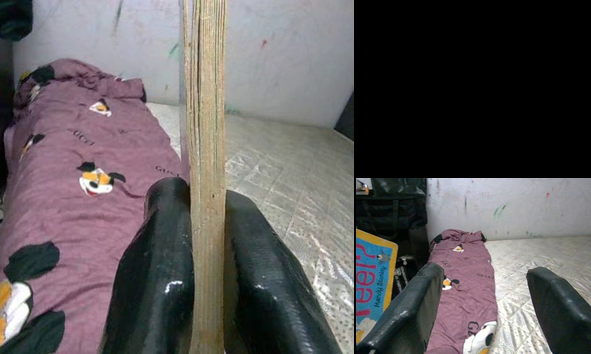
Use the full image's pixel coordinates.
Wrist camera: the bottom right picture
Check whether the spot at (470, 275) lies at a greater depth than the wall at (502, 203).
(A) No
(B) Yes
(A) No
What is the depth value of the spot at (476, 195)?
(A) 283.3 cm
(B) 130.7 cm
(B) 130.7 cm
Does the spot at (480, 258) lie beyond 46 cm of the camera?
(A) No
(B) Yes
(B) Yes
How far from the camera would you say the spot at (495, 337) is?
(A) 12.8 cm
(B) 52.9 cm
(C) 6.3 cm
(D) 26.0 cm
(B) 52.9 cm
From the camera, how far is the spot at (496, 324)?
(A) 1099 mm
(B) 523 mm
(B) 523 mm
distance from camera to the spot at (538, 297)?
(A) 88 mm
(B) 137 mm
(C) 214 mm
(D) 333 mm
(A) 88 mm
